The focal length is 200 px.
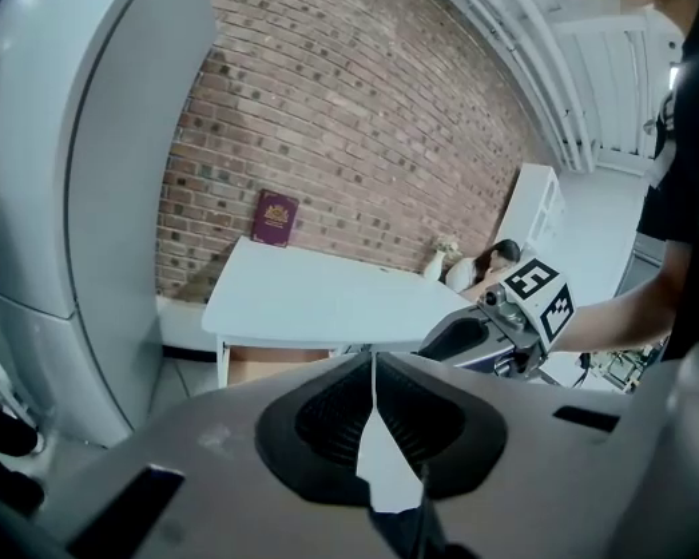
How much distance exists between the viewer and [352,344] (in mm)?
496

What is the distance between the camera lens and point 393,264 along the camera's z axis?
47.52 inches

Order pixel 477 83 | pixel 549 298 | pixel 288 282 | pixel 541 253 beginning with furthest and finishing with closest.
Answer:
pixel 541 253 > pixel 477 83 > pixel 288 282 > pixel 549 298

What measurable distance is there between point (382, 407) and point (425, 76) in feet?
4.373

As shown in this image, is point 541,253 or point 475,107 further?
point 541,253

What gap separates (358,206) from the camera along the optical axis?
3.133 ft

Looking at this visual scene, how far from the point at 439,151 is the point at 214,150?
112.5 centimetres

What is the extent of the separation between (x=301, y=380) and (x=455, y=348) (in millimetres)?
242

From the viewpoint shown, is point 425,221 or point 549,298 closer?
point 549,298

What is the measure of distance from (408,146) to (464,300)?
952 millimetres

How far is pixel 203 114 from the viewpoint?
1.760ft

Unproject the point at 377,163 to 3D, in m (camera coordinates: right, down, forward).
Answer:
(0.130, -0.561, 0.877)

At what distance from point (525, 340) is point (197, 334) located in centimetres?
123.2

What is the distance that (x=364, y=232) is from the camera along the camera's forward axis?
1031mm

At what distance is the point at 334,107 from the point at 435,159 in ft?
2.059

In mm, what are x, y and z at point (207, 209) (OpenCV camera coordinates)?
(-591, -273, 721)

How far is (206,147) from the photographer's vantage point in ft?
1.989

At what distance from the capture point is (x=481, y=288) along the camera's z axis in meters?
1.133

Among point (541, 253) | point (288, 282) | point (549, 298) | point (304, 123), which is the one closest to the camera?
point (549, 298)

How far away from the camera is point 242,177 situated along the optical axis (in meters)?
0.715

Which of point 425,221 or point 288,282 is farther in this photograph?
point 425,221

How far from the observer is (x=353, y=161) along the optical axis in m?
0.835

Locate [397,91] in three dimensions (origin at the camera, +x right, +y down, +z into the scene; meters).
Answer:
(0.218, -0.910, 0.720)
